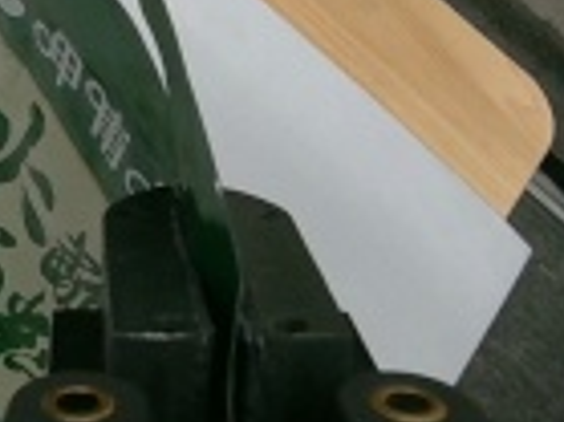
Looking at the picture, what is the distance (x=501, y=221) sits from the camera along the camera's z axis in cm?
33.6

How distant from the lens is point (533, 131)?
389mm

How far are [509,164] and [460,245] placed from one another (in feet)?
0.223

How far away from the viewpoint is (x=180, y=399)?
0.079 meters

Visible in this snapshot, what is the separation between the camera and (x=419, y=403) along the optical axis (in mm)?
74

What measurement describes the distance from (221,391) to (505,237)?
26.2cm

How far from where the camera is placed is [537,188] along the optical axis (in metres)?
1.247

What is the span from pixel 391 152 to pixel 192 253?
0.237 metres

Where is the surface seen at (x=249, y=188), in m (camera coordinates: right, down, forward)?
(-0.012, -0.007, 0.290)

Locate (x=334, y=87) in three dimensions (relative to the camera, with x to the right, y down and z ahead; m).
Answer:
(0.017, -0.044, 0.324)

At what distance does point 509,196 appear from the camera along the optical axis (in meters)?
0.368

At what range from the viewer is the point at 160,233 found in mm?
96

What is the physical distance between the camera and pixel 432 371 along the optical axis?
29.6 centimetres

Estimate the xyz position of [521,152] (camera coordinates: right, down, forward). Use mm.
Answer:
(94, -24, 381)

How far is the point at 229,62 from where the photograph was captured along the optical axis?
30.7 cm

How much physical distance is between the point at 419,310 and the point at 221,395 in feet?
0.738
